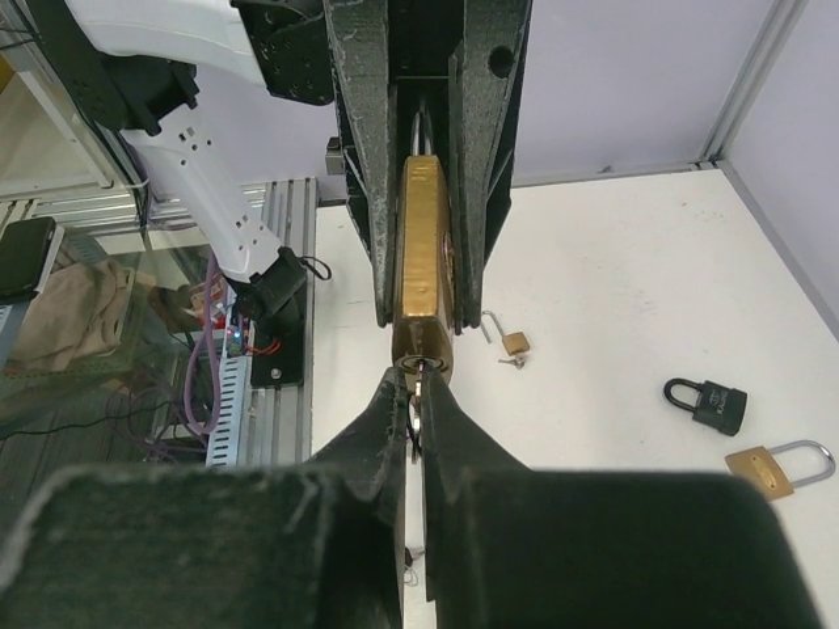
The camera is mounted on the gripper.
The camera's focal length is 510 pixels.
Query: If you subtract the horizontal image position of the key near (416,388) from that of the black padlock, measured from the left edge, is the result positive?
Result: Yes.
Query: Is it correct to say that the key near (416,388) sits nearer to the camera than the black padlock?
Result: Yes.
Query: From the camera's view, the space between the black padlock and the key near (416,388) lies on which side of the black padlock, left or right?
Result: Left.
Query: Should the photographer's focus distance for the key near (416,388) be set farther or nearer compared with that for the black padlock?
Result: Nearer.
